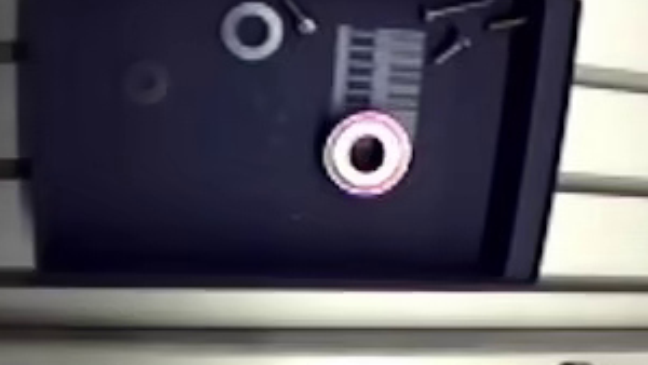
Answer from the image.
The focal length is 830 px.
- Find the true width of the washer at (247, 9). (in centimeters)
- It measures about 2.3 cm.
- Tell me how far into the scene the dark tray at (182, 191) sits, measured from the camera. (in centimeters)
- The dark tray at (182, 191) sits about 33.8 cm away.
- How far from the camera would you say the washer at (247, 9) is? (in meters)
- 0.305 m, roughly.
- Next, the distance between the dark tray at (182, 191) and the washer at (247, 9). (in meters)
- Roughly 0.079 m in a straight line.
